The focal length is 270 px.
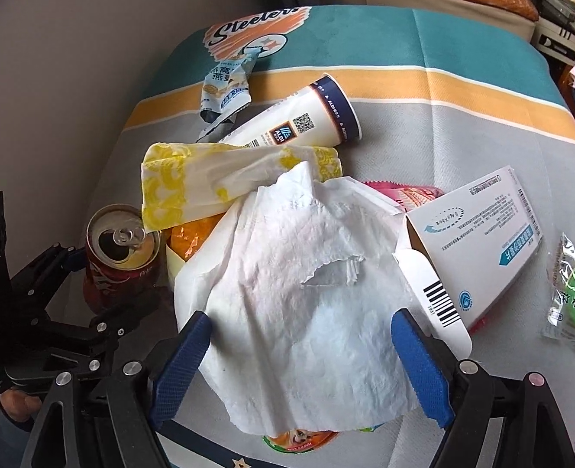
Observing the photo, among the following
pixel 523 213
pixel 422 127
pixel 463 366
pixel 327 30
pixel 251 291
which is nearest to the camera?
pixel 463 366

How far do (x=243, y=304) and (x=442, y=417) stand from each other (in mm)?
83

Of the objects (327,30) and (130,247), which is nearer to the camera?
(130,247)

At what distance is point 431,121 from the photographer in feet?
0.620

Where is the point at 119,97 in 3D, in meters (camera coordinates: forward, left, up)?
(0.361, 0.301, 0.244)

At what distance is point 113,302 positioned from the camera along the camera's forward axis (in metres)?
0.158

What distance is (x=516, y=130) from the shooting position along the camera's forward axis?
164 mm

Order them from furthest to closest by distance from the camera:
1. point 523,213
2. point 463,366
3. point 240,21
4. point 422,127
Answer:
point 240,21, point 422,127, point 523,213, point 463,366

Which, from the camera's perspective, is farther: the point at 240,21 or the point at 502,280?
the point at 240,21

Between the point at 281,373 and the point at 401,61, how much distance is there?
0.292 meters

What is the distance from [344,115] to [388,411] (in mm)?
175

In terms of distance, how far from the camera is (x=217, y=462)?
151 millimetres

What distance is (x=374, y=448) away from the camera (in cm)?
13.0

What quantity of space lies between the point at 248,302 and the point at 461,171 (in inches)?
7.10

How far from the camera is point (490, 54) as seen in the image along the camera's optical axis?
0.638 ft

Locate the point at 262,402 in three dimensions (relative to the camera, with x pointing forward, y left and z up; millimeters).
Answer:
(97, 11, -71)

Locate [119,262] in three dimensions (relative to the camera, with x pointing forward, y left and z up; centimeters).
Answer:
(14.2, 10.5, -1.7)

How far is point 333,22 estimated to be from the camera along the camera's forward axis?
265 millimetres

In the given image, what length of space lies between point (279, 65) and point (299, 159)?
180 mm

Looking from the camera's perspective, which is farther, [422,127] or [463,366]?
[422,127]

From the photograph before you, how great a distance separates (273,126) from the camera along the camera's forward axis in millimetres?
174

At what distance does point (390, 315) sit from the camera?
4.21 inches

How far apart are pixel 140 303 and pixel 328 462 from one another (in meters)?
0.170
